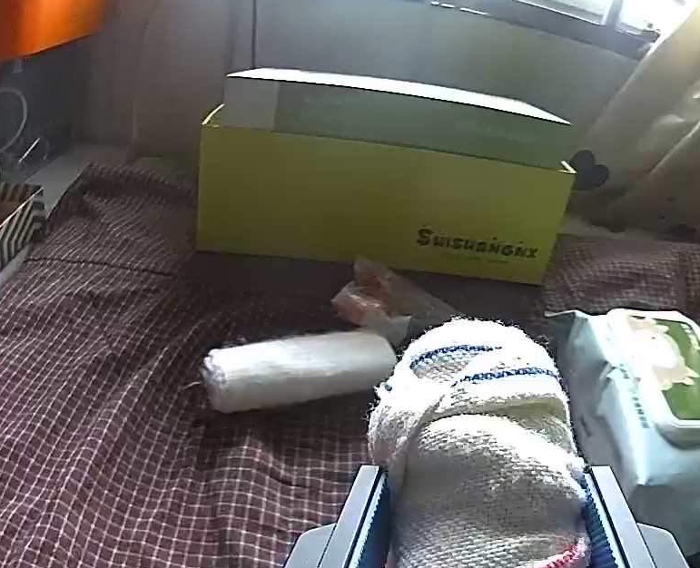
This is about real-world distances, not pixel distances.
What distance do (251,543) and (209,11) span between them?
53.5 centimetres

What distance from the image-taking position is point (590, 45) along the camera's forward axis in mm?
539

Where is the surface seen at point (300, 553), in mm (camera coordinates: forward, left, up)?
(89, 10, -46)

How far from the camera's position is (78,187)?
45.8 centimetres

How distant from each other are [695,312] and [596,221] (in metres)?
0.208

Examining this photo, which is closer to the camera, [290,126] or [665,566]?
[665,566]

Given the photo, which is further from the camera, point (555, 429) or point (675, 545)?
point (555, 429)

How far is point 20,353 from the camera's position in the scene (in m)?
0.292

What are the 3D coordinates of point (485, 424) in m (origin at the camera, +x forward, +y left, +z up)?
(0.106, -0.026, -0.028)

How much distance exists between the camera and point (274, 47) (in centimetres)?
56.0

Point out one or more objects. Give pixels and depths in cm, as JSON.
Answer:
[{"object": "checked bedspread", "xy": [28, 504], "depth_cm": 21.2}, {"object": "rolled white towel", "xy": [483, 457], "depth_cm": 10.0}]

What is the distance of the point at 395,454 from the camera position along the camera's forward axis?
110 mm

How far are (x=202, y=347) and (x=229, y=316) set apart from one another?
0.032 m

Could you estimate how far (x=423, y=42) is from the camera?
1.820 feet

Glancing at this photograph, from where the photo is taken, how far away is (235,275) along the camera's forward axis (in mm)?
386

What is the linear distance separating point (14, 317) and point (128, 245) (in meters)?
0.110

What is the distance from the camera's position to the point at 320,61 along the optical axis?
1.855 ft

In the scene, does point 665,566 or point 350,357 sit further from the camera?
point 350,357
